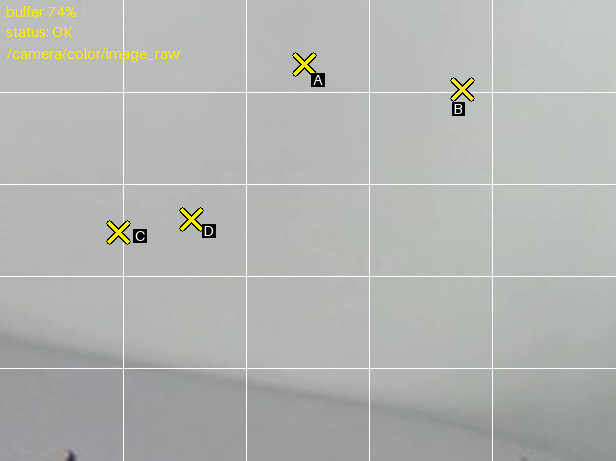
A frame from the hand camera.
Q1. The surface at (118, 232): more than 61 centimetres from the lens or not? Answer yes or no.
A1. Yes.

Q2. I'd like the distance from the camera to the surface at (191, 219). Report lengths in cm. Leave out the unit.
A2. 77.8

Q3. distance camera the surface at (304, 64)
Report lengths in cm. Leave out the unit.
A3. 76.8

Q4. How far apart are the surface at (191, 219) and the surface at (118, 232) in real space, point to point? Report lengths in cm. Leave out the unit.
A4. 8.2

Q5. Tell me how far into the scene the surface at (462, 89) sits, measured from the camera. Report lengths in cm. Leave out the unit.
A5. 78.2

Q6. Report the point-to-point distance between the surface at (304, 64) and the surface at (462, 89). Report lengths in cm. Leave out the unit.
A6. 17.7

